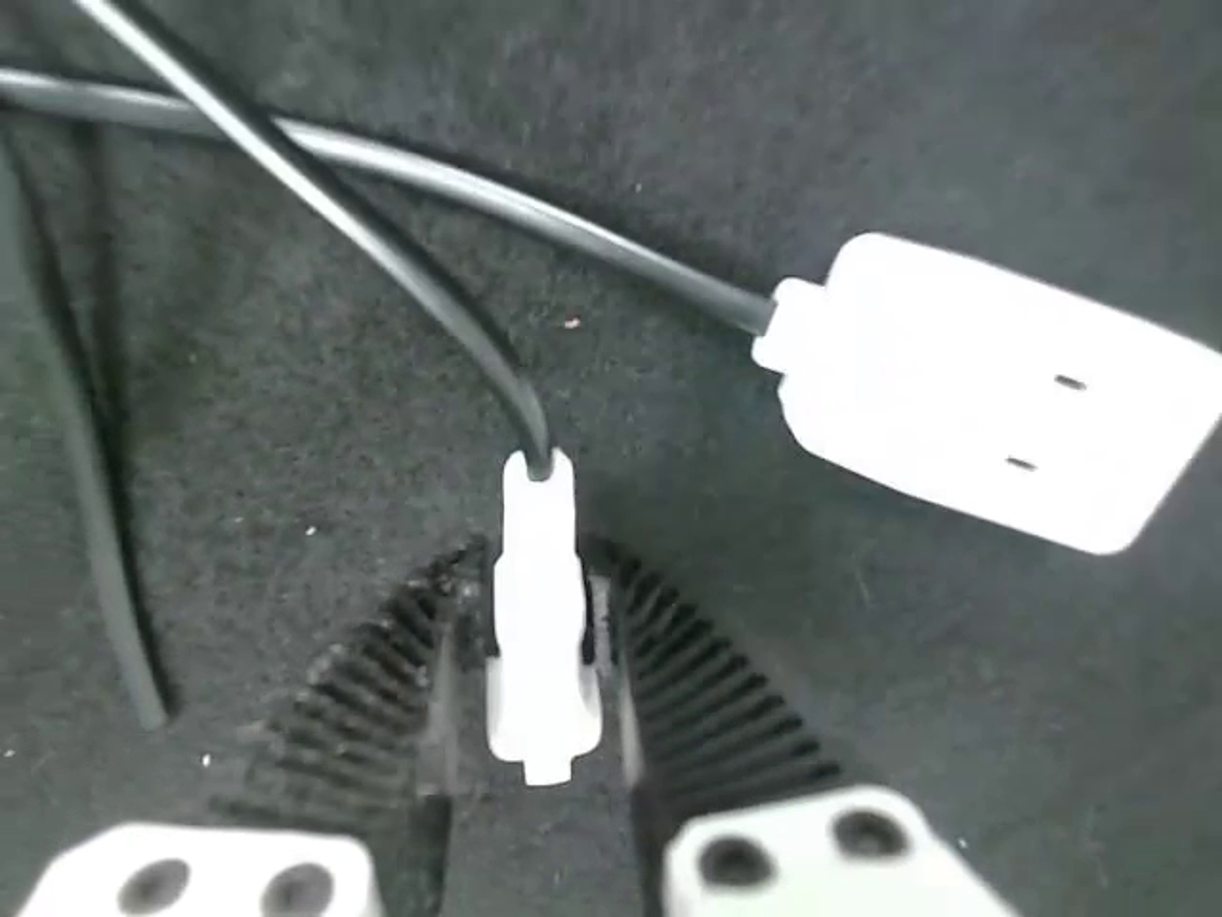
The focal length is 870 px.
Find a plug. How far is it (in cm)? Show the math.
Location: (541, 612)
Endpoints: (493, 618), (587, 618)
Apparent size = 587 - 493 = 94 px
Actual size ~ 1.3 cm
Depth = focal length * actual size / apparent size = 870 * 1.3 / 94 = 12.0 cm
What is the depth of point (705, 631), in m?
0.11
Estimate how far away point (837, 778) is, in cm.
8.5
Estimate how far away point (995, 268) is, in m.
0.12
